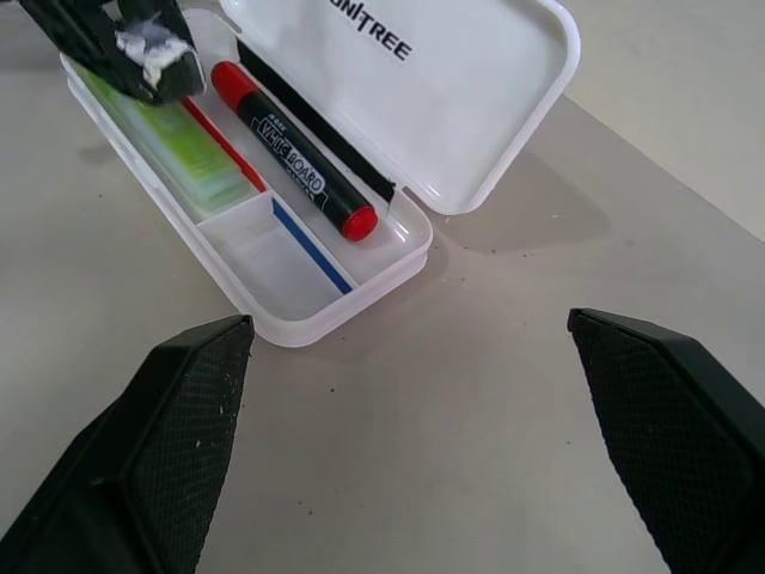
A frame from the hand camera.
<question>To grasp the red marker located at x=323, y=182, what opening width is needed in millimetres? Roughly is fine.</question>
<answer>16 mm.</answer>
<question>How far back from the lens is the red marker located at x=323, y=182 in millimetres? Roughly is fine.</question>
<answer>207 mm.</answer>
